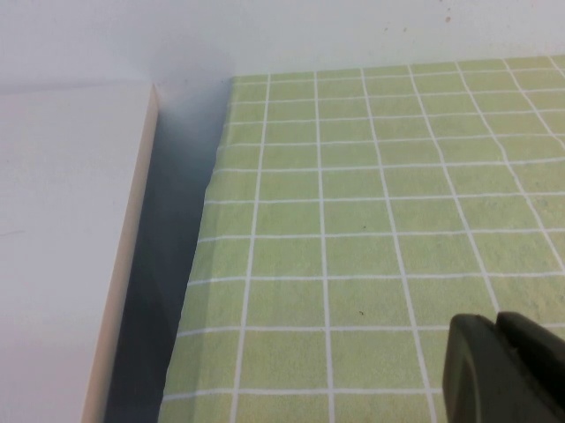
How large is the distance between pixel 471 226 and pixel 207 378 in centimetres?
21.5

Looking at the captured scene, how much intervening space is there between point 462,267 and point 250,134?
24.0cm

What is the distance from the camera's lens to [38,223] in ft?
1.48

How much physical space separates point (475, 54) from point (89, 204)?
43.2 centimetres

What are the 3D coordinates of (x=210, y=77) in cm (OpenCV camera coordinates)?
(-8.0, -16.4, 62.0)

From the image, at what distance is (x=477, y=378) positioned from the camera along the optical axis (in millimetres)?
85

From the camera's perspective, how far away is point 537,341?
96 mm

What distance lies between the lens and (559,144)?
0.46 m

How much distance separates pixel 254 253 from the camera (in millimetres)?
379

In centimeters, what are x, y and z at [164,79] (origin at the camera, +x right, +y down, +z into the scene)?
(-13.3, -16.2, 62.3)

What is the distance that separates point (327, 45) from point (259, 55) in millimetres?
75

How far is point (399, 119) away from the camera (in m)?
0.51

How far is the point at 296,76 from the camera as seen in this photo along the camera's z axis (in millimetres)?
597

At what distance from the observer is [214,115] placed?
0.65 meters

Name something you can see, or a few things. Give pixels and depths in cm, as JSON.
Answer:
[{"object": "white board", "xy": [62, 248], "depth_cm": 42.4}]

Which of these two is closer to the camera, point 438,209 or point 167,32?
point 438,209

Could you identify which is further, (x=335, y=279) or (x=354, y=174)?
(x=354, y=174)

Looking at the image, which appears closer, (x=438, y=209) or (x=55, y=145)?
(x=438, y=209)
